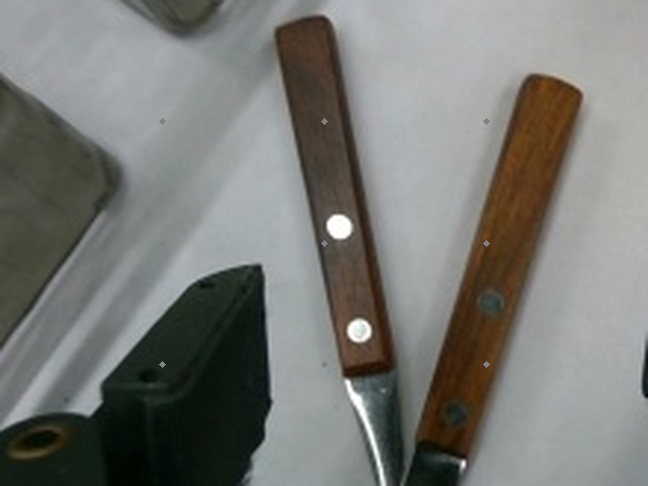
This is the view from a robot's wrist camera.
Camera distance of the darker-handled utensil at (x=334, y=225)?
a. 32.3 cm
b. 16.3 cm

b. 16.3 cm

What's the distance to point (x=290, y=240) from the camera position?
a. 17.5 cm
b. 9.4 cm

a. 17.5 cm

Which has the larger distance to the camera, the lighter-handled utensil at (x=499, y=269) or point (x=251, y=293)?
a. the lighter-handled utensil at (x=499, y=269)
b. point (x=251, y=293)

a. the lighter-handled utensil at (x=499, y=269)

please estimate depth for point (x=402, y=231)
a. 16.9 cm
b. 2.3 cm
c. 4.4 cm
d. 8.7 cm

a. 16.9 cm

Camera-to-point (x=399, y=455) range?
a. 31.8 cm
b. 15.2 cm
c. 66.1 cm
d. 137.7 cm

b. 15.2 cm

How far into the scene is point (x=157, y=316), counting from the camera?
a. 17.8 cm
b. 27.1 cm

a. 17.8 cm

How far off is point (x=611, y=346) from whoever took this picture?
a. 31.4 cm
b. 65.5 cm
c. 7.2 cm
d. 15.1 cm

d. 15.1 cm

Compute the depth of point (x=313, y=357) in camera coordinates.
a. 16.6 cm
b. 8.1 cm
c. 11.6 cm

a. 16.6 cm

